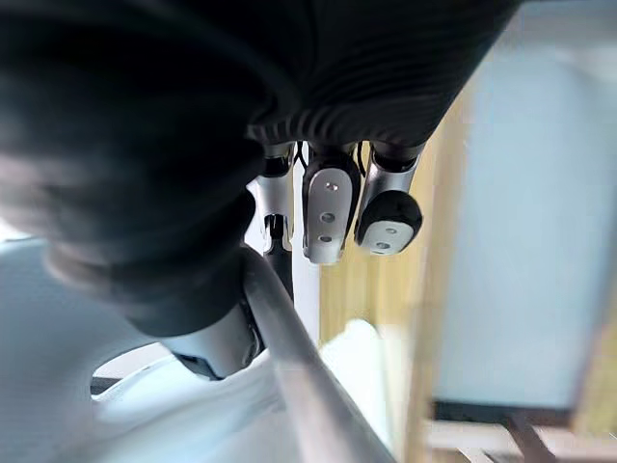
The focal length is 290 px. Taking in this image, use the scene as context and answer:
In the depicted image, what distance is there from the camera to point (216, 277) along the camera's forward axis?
0.070m

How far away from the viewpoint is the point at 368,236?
0.119 metres

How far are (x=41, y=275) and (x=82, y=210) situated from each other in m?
0.093

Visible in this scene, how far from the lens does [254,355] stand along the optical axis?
0.296 ft

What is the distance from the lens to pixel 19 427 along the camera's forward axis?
0.328ft

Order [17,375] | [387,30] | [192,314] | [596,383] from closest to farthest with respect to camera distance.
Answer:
[387,30] → [192,314] → [17,375] → [596,383]

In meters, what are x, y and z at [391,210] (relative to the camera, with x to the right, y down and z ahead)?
(0.034, -0.012, 0.109)

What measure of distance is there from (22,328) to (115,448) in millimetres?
58

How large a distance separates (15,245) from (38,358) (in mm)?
45

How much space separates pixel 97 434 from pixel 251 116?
0.446 feet

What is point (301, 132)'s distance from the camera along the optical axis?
7.4 centimetres

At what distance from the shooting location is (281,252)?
123 mm

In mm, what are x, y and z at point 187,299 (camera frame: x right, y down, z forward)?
(-25, 13, 64)

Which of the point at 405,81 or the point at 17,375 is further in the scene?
the point at 17,375

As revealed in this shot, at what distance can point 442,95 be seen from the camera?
64mm

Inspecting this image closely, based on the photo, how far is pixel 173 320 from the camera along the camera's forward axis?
2.61 inches

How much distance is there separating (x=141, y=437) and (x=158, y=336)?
77 mm

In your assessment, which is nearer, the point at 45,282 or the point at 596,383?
the point at 45,282

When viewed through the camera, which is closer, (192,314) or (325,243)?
(192,314)

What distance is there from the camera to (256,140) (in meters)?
0.065

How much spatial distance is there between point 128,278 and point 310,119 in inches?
2.07

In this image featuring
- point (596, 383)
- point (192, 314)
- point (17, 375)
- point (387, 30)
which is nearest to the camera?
point (387, 30)

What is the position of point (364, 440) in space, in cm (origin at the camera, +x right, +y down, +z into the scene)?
(1.4, 4.4, 6.4)
